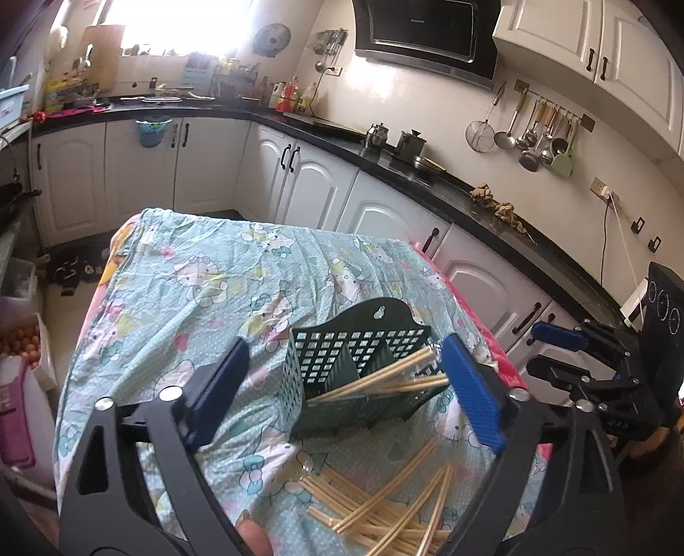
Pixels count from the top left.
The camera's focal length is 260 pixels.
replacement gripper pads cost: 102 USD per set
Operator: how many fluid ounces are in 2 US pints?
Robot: There are 32 US fluid ounces in 2 US pints.
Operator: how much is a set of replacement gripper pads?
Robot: 102 USD
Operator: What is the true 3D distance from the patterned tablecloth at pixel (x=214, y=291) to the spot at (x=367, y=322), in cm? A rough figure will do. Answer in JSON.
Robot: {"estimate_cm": 26}
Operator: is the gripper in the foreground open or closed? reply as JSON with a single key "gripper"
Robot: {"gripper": "open"}
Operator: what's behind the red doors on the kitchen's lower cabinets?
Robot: the doors are white, and closed, so can't tell
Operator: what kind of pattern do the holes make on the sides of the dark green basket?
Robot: a grid of small holes
